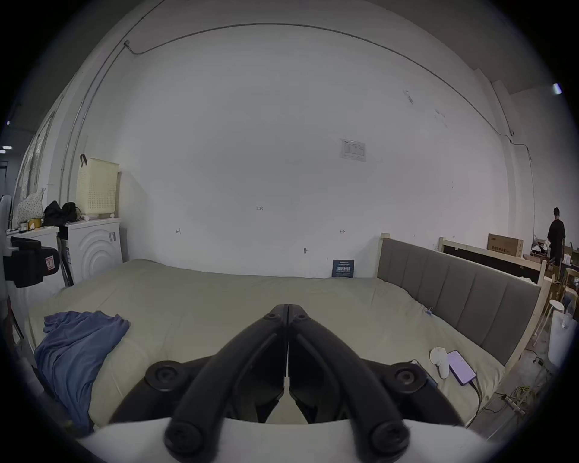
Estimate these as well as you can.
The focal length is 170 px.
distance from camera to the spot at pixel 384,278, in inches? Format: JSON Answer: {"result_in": 42.2}
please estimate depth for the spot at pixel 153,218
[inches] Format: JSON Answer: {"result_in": 43.6}
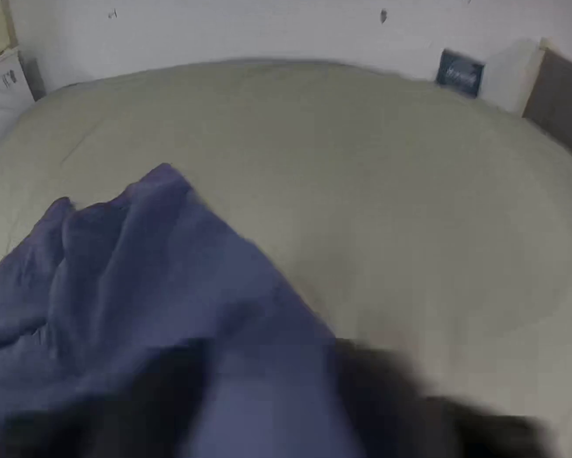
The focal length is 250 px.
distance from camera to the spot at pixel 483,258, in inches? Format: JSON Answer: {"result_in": 7.5}
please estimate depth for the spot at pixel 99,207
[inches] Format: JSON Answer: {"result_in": 8.0}
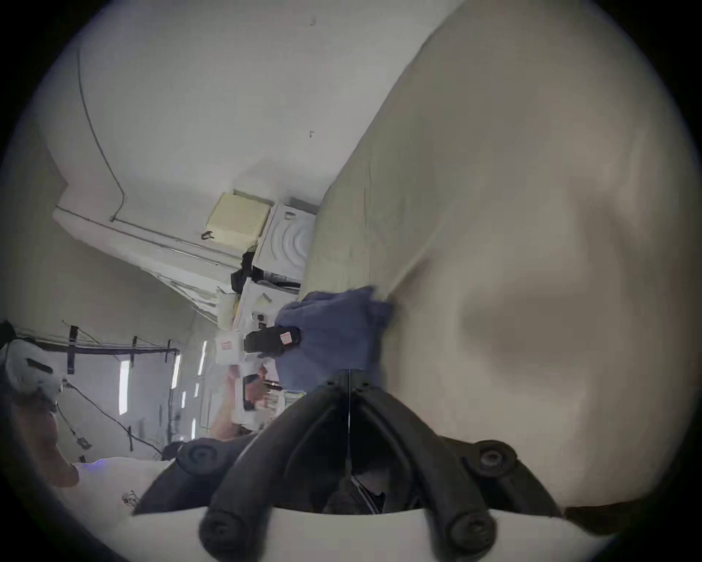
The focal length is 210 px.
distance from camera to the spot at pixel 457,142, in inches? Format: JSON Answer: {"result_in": 7.9}
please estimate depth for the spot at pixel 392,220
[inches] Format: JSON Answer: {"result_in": 12.5}
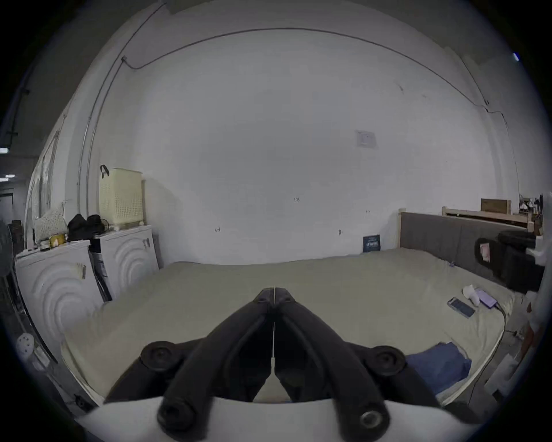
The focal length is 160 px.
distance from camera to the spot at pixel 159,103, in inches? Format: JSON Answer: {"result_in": 43.5}
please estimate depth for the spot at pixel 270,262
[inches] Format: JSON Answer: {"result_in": 50.0}
